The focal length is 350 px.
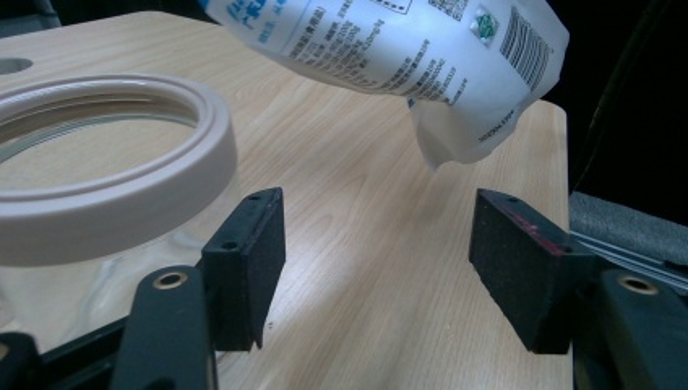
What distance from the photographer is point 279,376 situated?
0.139 m

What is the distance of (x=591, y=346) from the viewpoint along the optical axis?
0.062 meters

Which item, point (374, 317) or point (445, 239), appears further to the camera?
point (445, 239)

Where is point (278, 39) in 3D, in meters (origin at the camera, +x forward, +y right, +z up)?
(0.124, -0.023, 0.055)

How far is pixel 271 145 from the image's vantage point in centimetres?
26.8

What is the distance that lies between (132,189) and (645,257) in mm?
1297

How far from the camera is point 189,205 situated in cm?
9.3

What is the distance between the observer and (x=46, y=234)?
7.4cm

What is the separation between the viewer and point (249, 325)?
0.239 ft

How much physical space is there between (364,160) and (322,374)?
0.516ft

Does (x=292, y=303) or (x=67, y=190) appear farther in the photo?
(x=292, y=303)

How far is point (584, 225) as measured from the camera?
3.549 feet

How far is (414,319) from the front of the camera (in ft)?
0.533

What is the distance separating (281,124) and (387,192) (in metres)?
0.116

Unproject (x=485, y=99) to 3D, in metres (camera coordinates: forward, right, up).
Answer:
(0.148, 0.060, 0.040)

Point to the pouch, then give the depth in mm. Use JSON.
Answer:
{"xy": [390, 41], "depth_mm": 128}

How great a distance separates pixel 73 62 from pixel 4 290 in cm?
30.1

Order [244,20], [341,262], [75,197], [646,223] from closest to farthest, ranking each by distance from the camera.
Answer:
[75,197] < [244,20] < [341,262] < [646,223]
